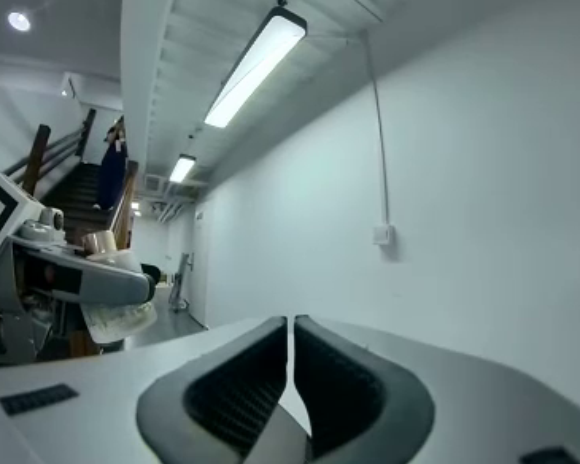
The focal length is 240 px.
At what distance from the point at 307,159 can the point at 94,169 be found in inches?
165.89

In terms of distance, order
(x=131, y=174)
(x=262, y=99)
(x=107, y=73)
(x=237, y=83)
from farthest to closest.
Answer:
(x=107, y=73)
(x=131, y=174)
(x=262, y=99)
(x=237, y=83)

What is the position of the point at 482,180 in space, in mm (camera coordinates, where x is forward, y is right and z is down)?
(705, 680, -166)

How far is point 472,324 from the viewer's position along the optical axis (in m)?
0.703

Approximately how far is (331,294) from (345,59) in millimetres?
1484

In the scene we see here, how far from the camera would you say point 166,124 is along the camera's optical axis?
2400 mm

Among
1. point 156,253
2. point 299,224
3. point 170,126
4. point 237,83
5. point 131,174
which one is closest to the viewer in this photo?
point 237,83

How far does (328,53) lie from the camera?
1.398m

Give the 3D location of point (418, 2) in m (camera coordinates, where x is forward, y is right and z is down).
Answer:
(0.856, 0.703, -1.204)

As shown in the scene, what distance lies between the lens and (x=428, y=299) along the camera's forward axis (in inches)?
33.66

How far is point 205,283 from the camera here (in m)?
3.299

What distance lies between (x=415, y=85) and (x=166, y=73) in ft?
6.090

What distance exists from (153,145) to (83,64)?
243.9cm

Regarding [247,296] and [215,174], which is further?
[215,174]

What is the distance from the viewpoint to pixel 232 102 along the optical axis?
1442 millimetres

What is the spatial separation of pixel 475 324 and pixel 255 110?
2305 millimetres

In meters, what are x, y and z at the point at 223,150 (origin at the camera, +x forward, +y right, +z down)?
(3.057, -0.907, -1.097)

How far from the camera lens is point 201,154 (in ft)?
10.552

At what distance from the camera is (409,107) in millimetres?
959

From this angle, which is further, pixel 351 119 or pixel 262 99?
pixel 262 99

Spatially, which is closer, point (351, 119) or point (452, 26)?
point (452, 26)

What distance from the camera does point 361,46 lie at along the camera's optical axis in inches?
47.65

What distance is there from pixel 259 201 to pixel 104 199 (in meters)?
2.289
